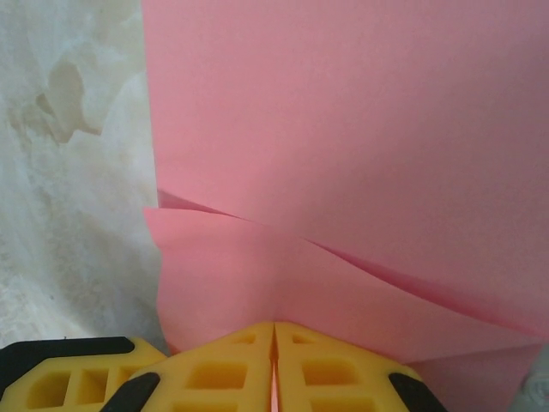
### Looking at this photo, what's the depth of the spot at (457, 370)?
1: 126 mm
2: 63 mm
2: 63 mm

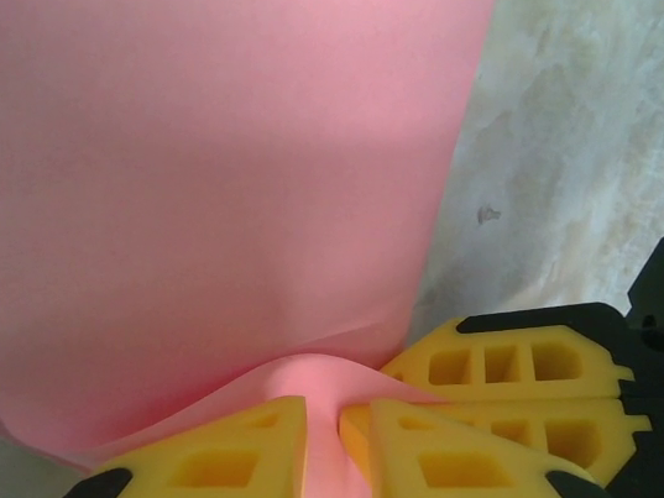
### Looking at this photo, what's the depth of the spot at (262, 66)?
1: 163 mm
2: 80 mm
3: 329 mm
2: 80 mm

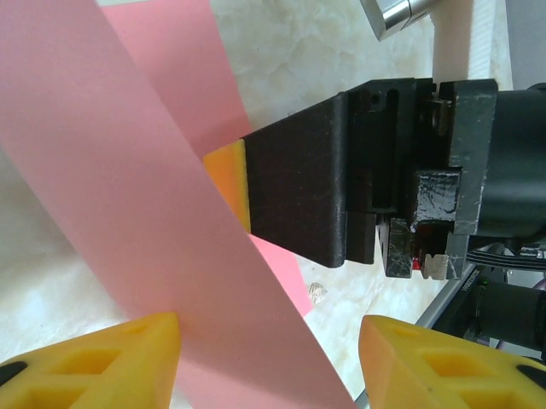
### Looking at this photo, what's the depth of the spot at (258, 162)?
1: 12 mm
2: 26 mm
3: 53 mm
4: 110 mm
4: 110 mm

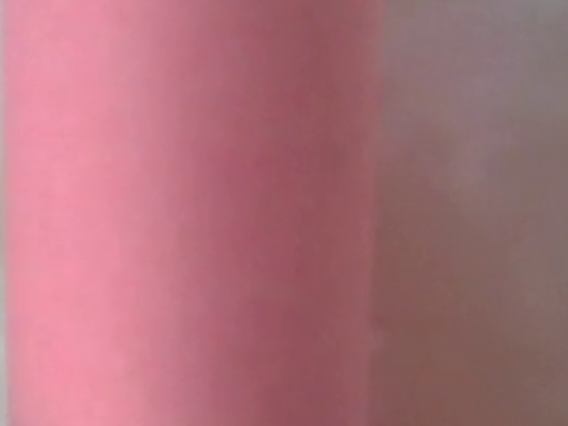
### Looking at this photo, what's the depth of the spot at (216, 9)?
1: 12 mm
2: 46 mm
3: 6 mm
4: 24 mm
2: 46 mm

